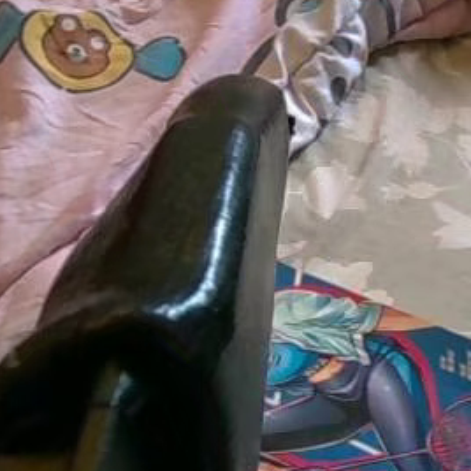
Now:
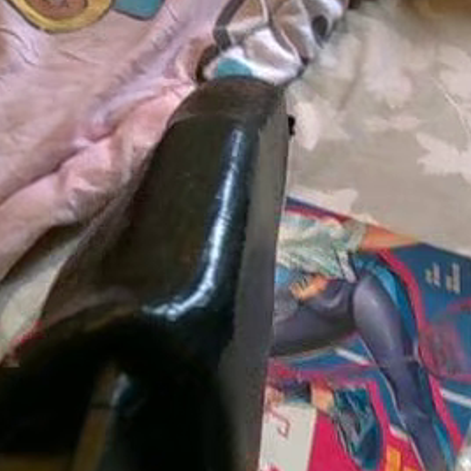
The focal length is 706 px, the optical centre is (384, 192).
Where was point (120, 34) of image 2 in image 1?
[140, 96]
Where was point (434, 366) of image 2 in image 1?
[448, 460]
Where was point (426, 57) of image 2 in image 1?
[443, 118]
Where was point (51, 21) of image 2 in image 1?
[73, 80]
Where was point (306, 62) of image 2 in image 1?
[324, 123]
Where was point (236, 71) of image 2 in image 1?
hidden
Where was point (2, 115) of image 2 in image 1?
[24, 180]
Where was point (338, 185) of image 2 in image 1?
[354, 258]
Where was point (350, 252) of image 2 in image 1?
[365, 333]
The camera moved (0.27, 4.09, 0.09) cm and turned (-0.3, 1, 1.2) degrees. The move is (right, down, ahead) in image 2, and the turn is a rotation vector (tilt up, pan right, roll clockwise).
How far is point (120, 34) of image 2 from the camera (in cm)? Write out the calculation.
Match in image 1: (140, 96)
Lens distortion: small
Without the rotation = (140, 96) rotated by (0.3, -1, -1.2) degrees = (124, 97)
Parallax in y = 97 - 34 = 63 px
Pixels from centre = 97 - 192 = -95 px
Depth = (focal length · move down - pixels from centre · move ahead) / parallax = (706 · 4.09 - (-95) · 0.09) / 63 = (2887.54 - (-8.55)) / 63 = 2896.09 / 63 = 46.0 cm
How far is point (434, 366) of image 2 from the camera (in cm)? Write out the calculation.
Match in image 1: (448, 460)
Lens distortion: small
Without the rotation = (448, 460) rotated by (0.3, -1, -1.2) degrees = (441, 454)
Parallax in y = 454 - 366 = 88 px
Pixels from centre = 454 - 192 = 262 px
Depth = (focal length · move down - pixels from centre · move ahead) / parallax = (706 · 4.09 - 262 · 0.09) / 88 = (2887.54 - 23.58) / 88 = 2863.96 / 88 = 32.5 cm
